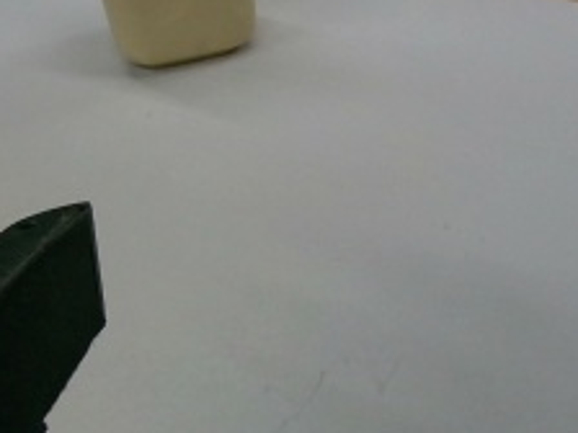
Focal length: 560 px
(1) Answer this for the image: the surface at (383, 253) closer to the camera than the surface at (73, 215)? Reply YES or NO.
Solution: NO
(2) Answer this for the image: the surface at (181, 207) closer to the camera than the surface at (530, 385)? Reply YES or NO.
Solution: NO
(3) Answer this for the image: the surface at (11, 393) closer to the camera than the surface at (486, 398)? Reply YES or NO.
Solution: YES
